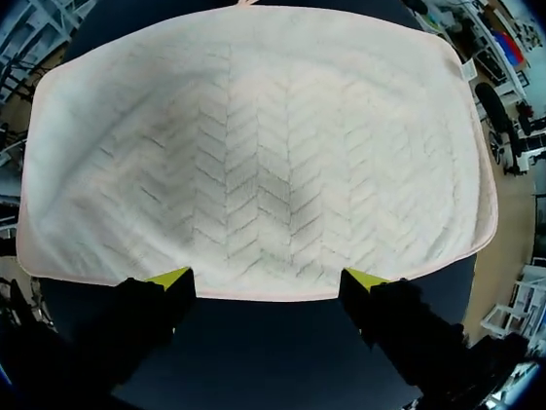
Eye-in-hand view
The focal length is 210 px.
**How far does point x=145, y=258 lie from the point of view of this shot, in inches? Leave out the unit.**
5.8

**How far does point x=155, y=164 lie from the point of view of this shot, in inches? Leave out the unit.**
6.0

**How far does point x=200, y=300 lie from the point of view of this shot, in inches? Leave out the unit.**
6.2

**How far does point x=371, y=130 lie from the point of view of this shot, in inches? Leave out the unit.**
6.5

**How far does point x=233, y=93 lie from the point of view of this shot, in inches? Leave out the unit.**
6.2

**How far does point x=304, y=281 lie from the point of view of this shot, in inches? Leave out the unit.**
6.1

